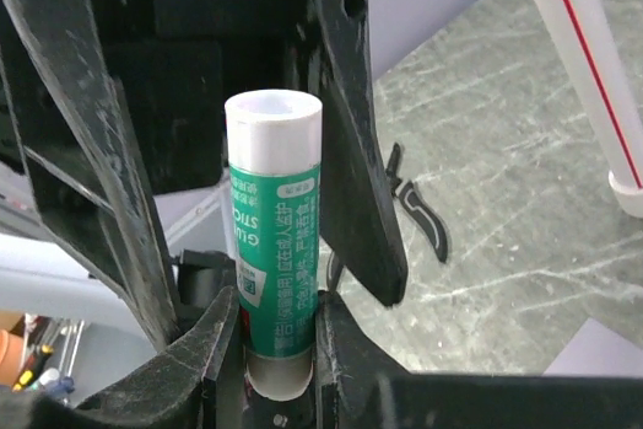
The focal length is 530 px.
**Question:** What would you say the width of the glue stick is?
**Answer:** ~18 millimetres

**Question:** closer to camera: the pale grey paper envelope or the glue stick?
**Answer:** the glue stick

